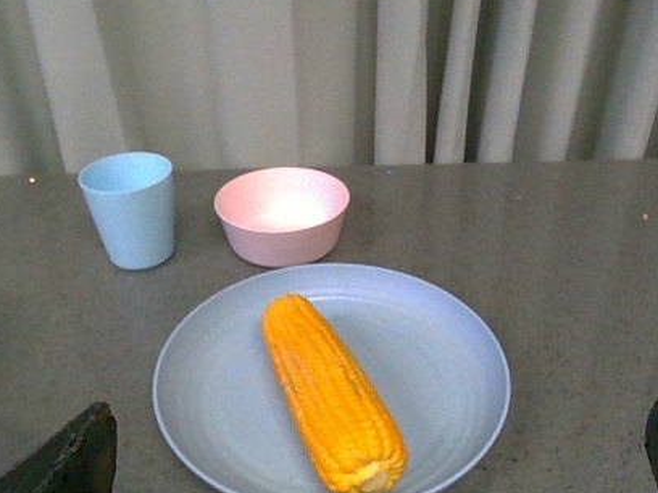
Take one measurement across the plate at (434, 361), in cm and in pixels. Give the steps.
Real size ≈ 21.8 cm
Edge pixels: (154, 392), (510, 392)
Size in the image = 510 − 154 = 356 px
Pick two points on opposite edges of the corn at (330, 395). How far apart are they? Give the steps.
Real size ≈ 4.9 cm
Edge pixels: (292, 415), (367, 377)
Size in the image = √((367 − 292)² + (415 − 377)²) = 84 px
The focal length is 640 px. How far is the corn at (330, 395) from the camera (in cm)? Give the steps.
Distance = focal length × real size ÷ size in the image = 640 × 4.9 ÷ 84 = 37.3 cm
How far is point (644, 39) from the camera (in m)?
0.669
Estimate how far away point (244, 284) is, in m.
0.487
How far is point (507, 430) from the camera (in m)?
0.402
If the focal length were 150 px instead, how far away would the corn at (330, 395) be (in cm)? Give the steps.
Distance = focal length × real size ÷ size in the image = 150 × 4.9 ÷ 84 = 8.8 cm
